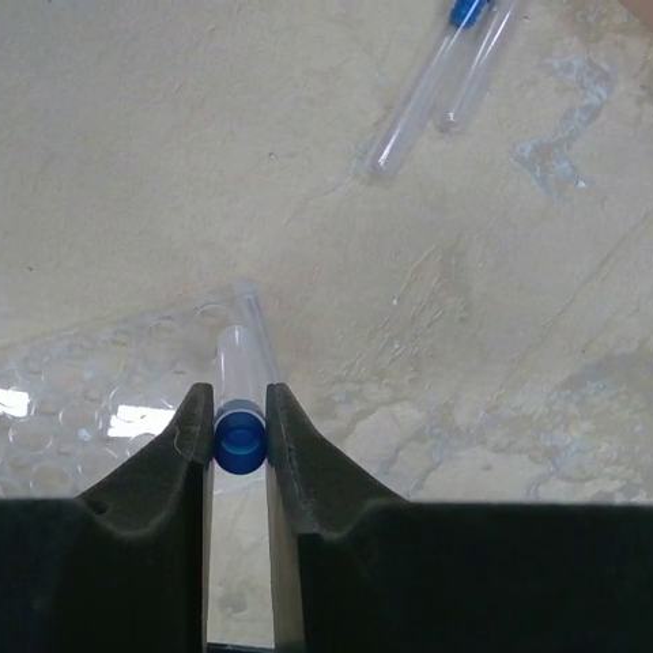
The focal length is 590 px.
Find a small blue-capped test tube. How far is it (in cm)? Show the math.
Position in the image: (450, 80)
Endpoints: (418, 72), (479, 105)
Span in pixels = √((479 - 418)² + (105 - 72)²) = 69 px
Real span ≈ 2.9 cm
Distance = focal length × real span / span in pixels = 590 × 2.9 / 69 = 24.8 cm
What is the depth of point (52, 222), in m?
0.231
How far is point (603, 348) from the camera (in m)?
0.271
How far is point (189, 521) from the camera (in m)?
0.073
